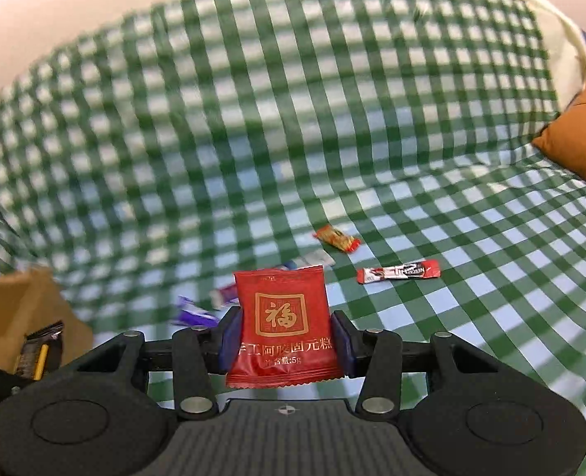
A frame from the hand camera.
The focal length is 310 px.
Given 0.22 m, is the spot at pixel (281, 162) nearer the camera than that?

no

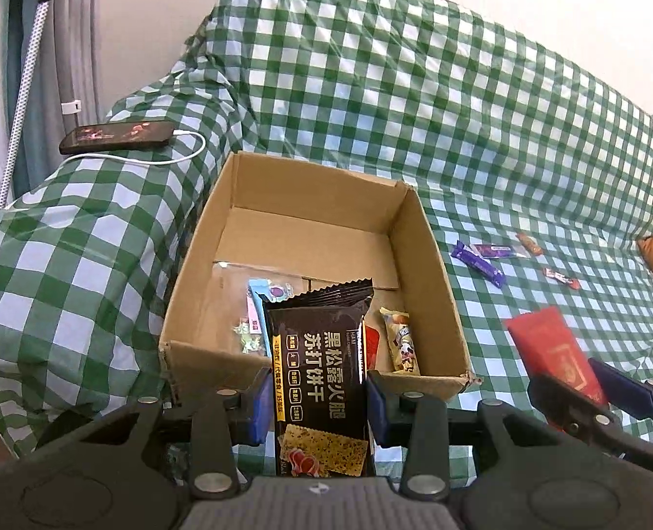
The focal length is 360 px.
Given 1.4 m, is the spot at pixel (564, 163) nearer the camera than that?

yes

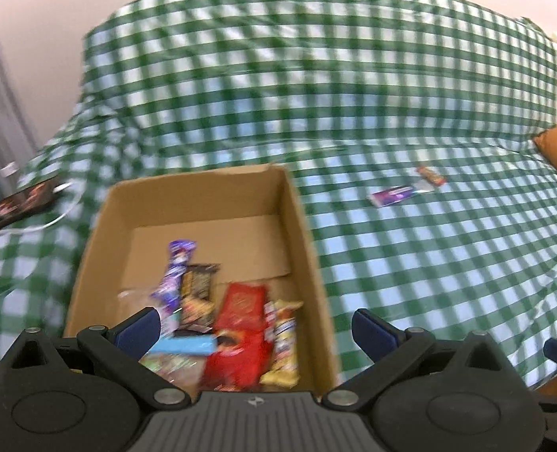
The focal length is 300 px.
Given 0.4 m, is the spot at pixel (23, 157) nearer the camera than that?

no

